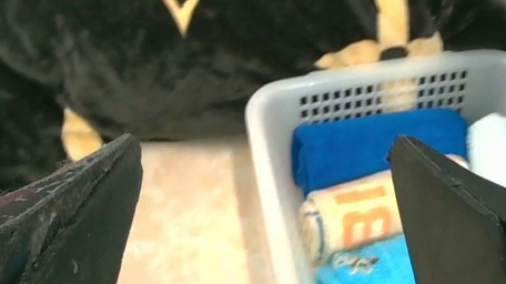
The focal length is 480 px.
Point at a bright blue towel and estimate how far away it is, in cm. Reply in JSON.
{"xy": [338, 148], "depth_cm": 40.8}
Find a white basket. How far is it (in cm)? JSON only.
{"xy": [483, 83], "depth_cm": 45.6}
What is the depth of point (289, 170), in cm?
42.6
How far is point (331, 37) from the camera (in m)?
0.425
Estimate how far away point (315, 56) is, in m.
0.428
